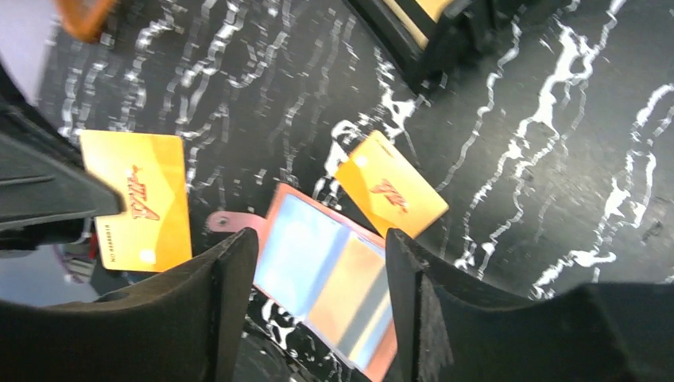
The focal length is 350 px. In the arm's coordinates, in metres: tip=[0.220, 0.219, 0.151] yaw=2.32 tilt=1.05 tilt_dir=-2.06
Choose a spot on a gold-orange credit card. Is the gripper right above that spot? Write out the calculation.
Gold-orange credit card: at (134, 161)
Spot straight below the gripper: (412, 229)
Offset right in the image ~ -0.104 m
Offset up in the image ~ 0.039 m
Image right, in the arm's axes = (cos(yaw), sin(yaw)) = (cos(2.32), sin(2.32)) = (-0.681, 0.732)
Image up, in the arm's axes = (-sin(yaw), cos(yaw)) = (-0.732, -0.681)
Move = offset right * image right + offset up * image up = -0.104 * (-0.681, 0.732) + 0.039 * (-0.732, -0.681) = (0.042, -0.103) m
Target = tip + move = (0.220, 0.219) + (0.042, -0.103) = (0.262, 0.116) m
Distance to move = sqrt(0.042**2 + (-0.103)**2) = 0.111 m
Lined up (within 0.02 m)? 0.111 >= 0.02, so no
